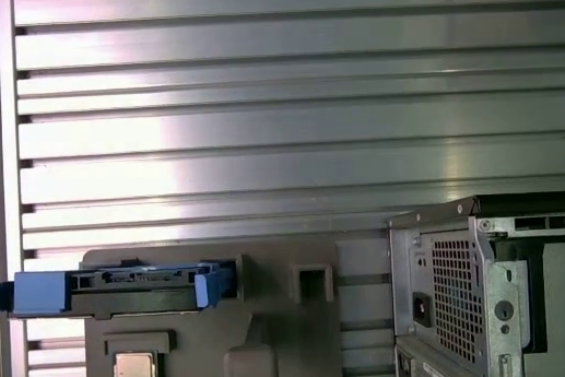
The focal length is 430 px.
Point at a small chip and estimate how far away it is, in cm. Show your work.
Pixel: (134, 368)
Opposite edges: (114, 373), (154, 373)
Size in the image = 154 − 114 = 40 px
True size ≈ 3.3 cm
Distance from the camera = focal length × true size / size in the image = 430 × 3.3 / 40 = 35.5 cm
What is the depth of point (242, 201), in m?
0.381
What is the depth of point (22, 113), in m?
0.381
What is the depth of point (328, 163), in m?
0.383
